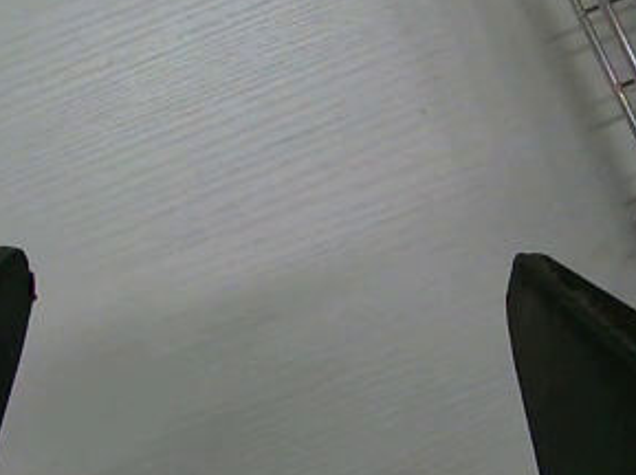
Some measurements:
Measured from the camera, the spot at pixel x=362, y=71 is 0.32 meters away.
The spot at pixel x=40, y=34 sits 0.31 meters from the camera.
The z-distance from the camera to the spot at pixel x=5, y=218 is 0.30 meters.
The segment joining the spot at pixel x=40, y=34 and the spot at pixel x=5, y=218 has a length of 0.07 meters.
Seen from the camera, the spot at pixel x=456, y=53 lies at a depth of 0.33 meters.
